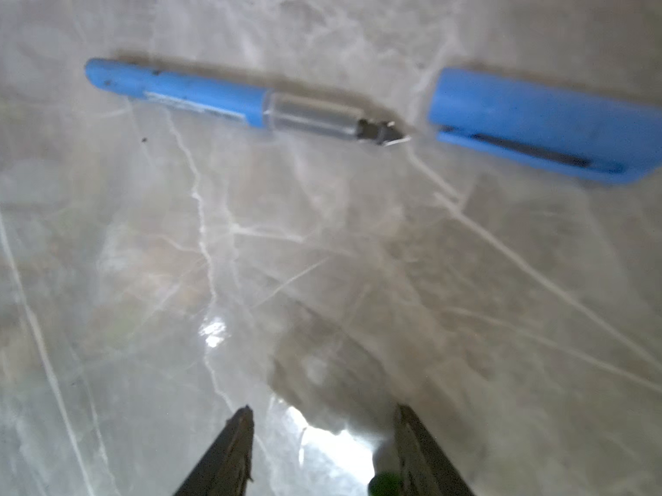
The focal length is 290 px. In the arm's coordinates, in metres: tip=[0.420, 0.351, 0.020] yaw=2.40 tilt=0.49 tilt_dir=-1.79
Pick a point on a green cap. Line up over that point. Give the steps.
Green cap: at (384, 492)
Where the gripper would land: (328, 409)
Error right in the image ≈ 0.020 m
Error up in the image ≈ -0.022 m
Image right, in the arm's axes = (cos(yaw), sin(yaw)) = (cos(2.40), sin(2.40)) = (-0.737, 0.675)
Image up, in the arm's axes = (-sin(yaw), cos(yaw)) = (-0.675, -0.737)
Move = error right × image right + error up × image up = 0.020 × (-0.737, 0.675) + (-0.022) × (-0.675, -0.737) = (0.000, 0.030) m
New position = tip + move = (0.420, 0.351) + (0.000, 0.030) = (0.420, 0.381) m
Distance to move = √(0.000² + 0.030²) = 0.030 m
Lined up before moving (within 0.02 m)? 0.030 ≥ 0.02, so no
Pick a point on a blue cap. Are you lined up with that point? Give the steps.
Blue cap: at (553, 121)
Where the gripper would land: (328, 409)
Error right in the image ≈ 0.060 m
Error up in the image ≈ 0.084 m
Image right, in the arm's axes = (cos(yaw), sin(yaw)) = (cos(2.40), sin(2.40)) = (-0.737, 0.675)
Image up, in the arm's axes = (-sin(yaw), cos(yaw)) = (-0.675, -0.737)
Move = error right × image right + error up × image up = 0.060 × (-0.737, 0.675) + 0.084 × (-0.675, -0.737) = (-0.101, -0.021) m
New position = tip + move = (0.420, 0.351) + (-0.101, -0.021) = (0.319, 0.330) m
Distance to move = √((-0.101)² + (-0.021)²) = 0.103 m
Lined up (within 0.02 m)? 0.103 ≥ 0.02, so no
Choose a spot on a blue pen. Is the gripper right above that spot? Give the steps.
Blue pen: at (184, 92)
Where the gripper would land: (328, 409)
Error right in the image ≈ -0.049 m
Error up in the image ≈ 0.104 m
Image right, in the arm's axes = (cos(yaw), sin(yaw)) = (cos(2.40), sin(2.40)) = (-0.737, 0.675)
Image up, in the arm's axes = (-sin(yaw), cos(yaw)) = (-0.675, -0.737)
Move = error right × image right + error up × image up = -0.049 × (-0.737, 0.675) + 0.104 × (-0.675, -0.737) = (-0.034, -0.110) m
New position = tip + move = (0.420, 0.351) + (-0.034, -0.110) = (0.386, 0.241) m
Distance to move = √((-0.034)² + (-0.110)²) = 0.115 m
Lined up (within 0.02 m)? 0.115 ≥ 0.02, so no
